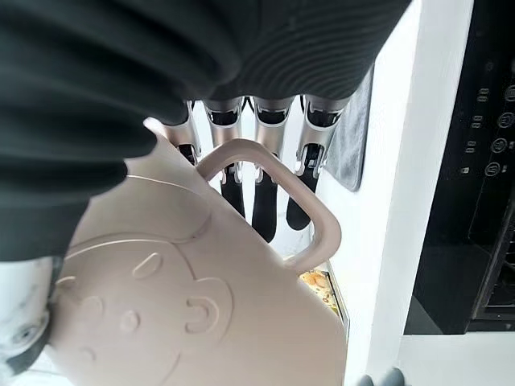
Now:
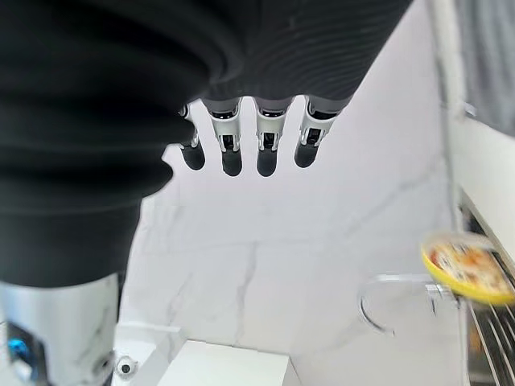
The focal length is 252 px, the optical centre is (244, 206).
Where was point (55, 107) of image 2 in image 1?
on the gripper
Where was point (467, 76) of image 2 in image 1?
hidden
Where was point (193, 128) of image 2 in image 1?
on the gripper
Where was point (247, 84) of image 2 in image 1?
on the gripper
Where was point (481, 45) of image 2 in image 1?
hidden
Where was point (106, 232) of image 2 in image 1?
on the gripper
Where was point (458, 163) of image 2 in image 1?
hidden
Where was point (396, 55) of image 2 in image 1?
hidden
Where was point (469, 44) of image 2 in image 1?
hidden
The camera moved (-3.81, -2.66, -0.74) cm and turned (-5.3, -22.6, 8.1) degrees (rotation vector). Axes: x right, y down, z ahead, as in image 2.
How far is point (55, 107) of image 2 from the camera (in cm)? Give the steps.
In image 1: it moves with the camera, so can't triangulate
Depth by eye ≈ 4.8 cm
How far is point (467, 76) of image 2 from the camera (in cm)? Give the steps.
In image 1: hidden, so can't triangulate
Depth by eye ≈ 42.8 cm
